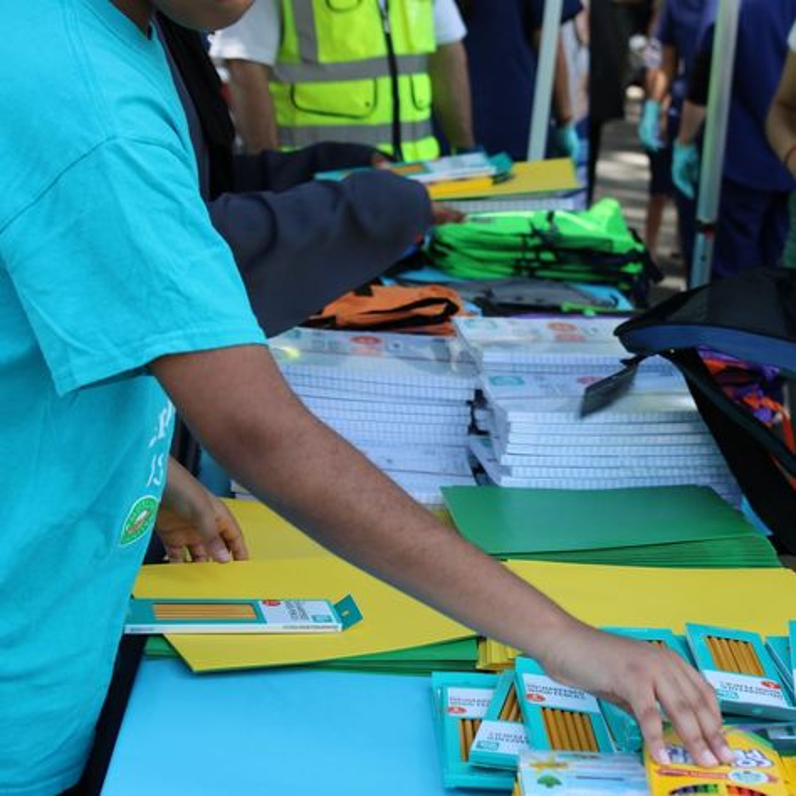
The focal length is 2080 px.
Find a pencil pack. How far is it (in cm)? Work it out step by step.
Location: (240, 615)
Edges: (126, 617), (361, 615)
Size in the image = √((361 - 126)² + (617 - 615)²) = 235 px
Real size ≈ 21.5 cm
Depth = focal length × real size / size in the image = 2080 × 21.5 / 235 = 190.3 cm
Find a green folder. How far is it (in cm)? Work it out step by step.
Location: (610, 526)
Edges: (452, 516), (771, 546)
Size in the image = √((771 - 452)² + (546 - 516)²) = 320 px
Real size ≈ 32.3 cm
Depth = focal length × real size / size in the image = 2080 × 32.3 / 320 = 209.9 cm
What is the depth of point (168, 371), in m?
1.497
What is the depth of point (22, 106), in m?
1.449
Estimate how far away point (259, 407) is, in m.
1.519
